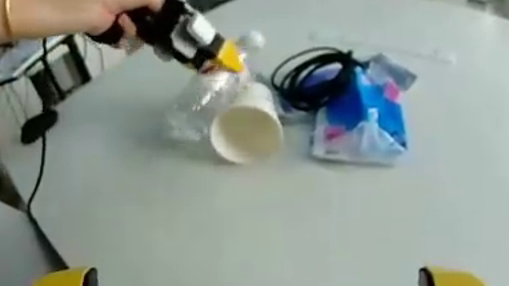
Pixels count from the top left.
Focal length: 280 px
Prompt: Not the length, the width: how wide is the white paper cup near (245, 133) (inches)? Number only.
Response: 3.0

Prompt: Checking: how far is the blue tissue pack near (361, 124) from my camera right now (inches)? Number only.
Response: 9.8

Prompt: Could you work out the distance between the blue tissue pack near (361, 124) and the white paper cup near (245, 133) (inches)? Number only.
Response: 4.5

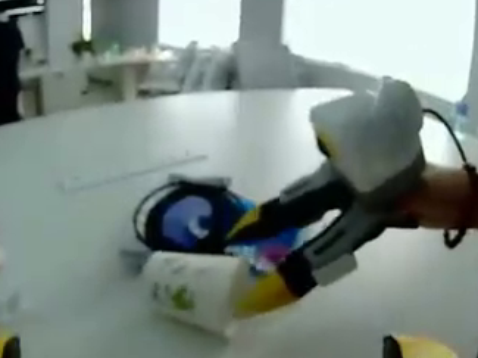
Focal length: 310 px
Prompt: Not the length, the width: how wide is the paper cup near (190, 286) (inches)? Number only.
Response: 2.2

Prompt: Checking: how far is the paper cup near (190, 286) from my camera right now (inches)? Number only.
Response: 9.6

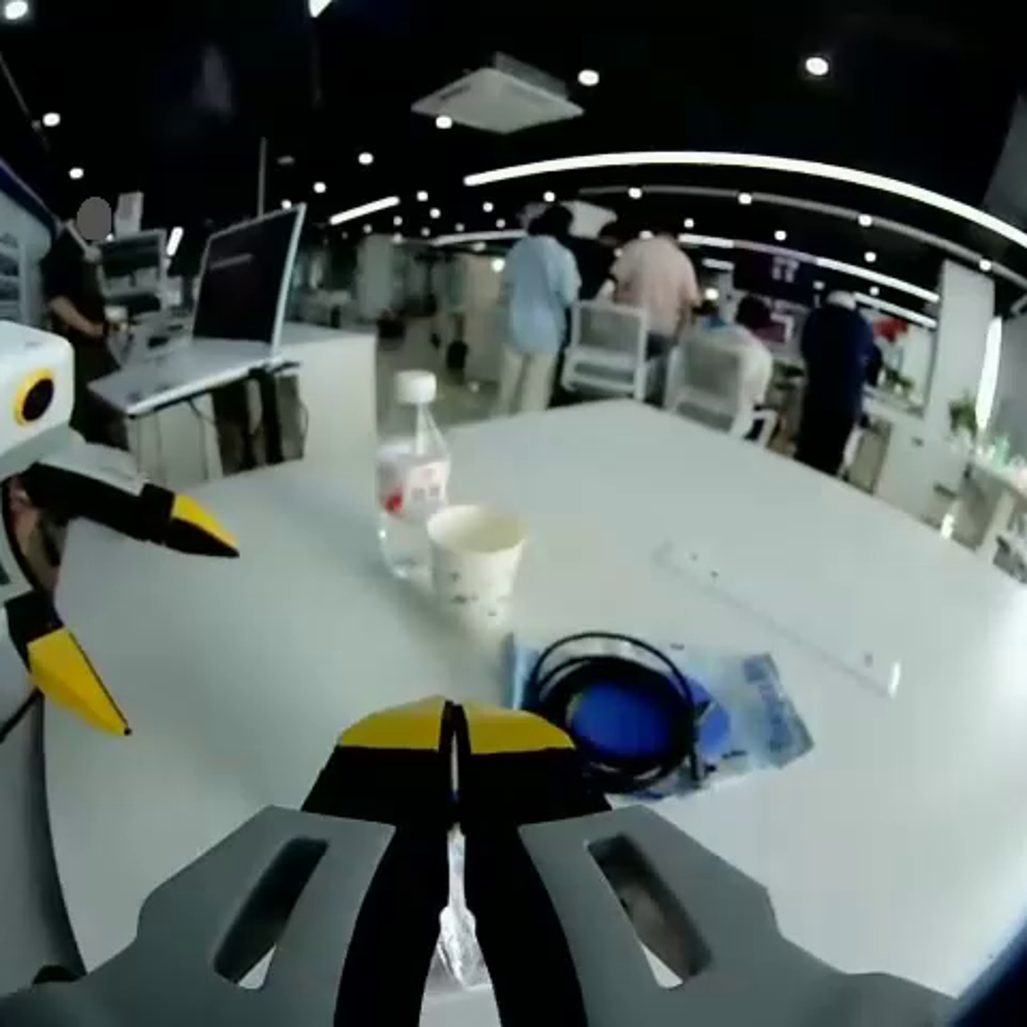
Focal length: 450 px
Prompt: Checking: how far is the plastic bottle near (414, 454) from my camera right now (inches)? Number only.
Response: 13.5

